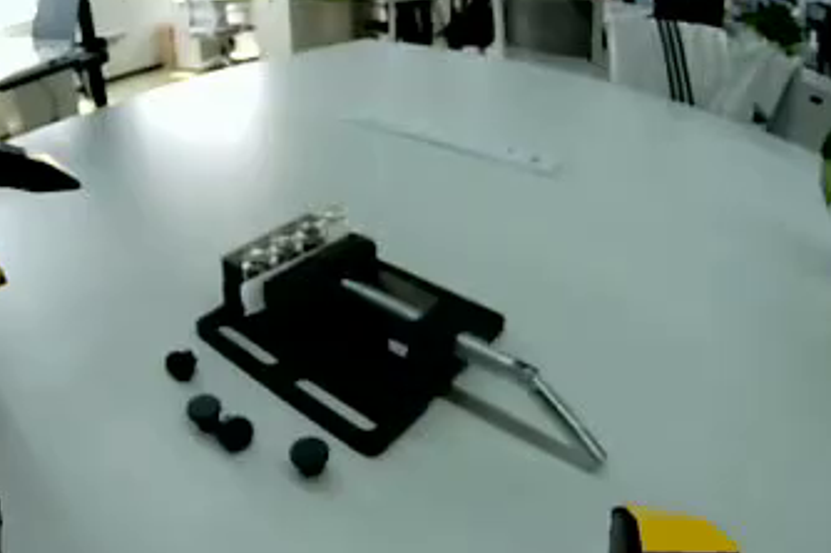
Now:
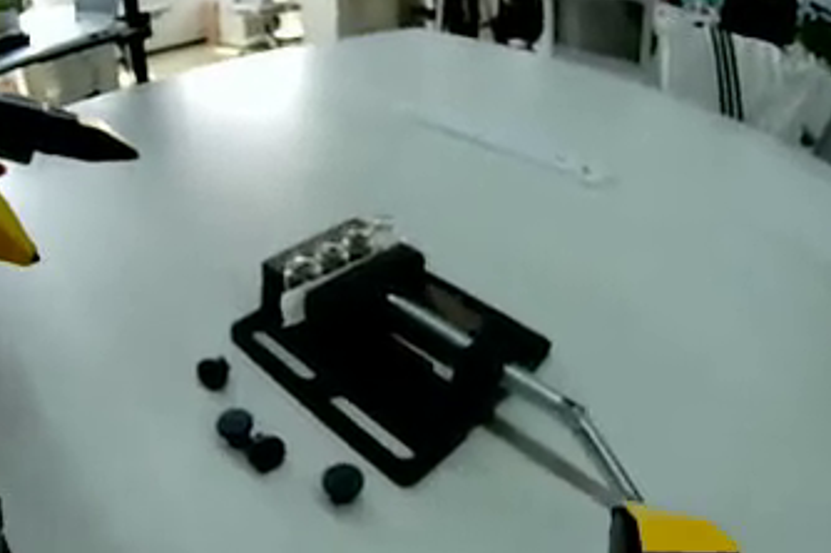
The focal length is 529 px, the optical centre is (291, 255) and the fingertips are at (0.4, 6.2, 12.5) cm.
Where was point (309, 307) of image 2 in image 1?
[268, 296]
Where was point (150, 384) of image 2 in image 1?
[120, 379]
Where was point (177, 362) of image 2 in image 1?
[146, 357]
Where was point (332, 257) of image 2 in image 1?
[287, 249]
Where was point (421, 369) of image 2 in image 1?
[378, 348]
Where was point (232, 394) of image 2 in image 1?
[200, 383]
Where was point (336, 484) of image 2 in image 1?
[304, 457]
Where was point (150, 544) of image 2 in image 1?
[128, 526]
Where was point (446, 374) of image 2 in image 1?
[401, 351]
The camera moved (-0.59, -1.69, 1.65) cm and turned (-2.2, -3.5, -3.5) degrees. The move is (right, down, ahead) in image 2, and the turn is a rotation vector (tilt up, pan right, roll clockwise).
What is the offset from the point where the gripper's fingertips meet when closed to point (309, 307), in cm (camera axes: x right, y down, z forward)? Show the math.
Match in image 1: (268, 296)
Lens distortion: small
Without the rotation = (268, 296) rotated by (2.2, 3.5, 3.5) degrees = (298, 275)
Disparity in y = 275 − 307 = -32 px
Pixels from centre = 275 − 255 = 20 px
Depth = (focal length × move down − pixels from centre × move ahead) ÷ disparity = (529 × (-1.69) − 20 × 1.65) ÷ (-32) = (-894.01 − 33) ÷ (-32) = -927.01 ÷ (-32) = 29.0 cm
Right of the camera = (x − centre x) × depth ÷ focal length = (309 − 291) × 29.0 ÷ 529 = 1.0 cm
Down from the camera = (y − centre y) × depth ÷ focal length = (307 − 255) × 29.0 ÷ 529 = 2.9 cm
Offset = (right, down, depth) − fingertips = (1.0, 2.9, 29.0) − (0.4, 6.2, 12.5) = (0.6, -3.3, 16.5) cm
Between the fingers? no
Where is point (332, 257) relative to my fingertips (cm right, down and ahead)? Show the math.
Match in image 1: (287, 249)
Lens distortion: small
Without the rotation = (287, 249) rotated by (2.2, 3.5, 3.5) degrees = (320, 229)
Disparity in y = 229 − 257 = -28 px
Pixels from centre = 229 − 255 = -26 px
Depth = (focal length × move down − pixels from centre × move ahead) ÷ disparity = (529 × (-1.69) − (-26) × 1.65) ÷ (-28) = (-894.01 − (-42.9)) ÷ (-28) = -851.11 ÷ (-28) = 30.4 cm
Right of the camera = (x − centre x) × depth ÷ focal length = (332 − 291) × 30.4 ÷ 529 = 2.4 cm
Down from the camera = (y − centre y) × depth ÷ focal length = (257 − 255) × 30.4 ÷ 529 = 0.1 cm
Offset = (right, down, depth) − fingertips = (2.4, 0.1, 30.4) − (0.4, 6.2, 12.5) = (2.0, -6.1, 17.9) cm
Between the fingers? no
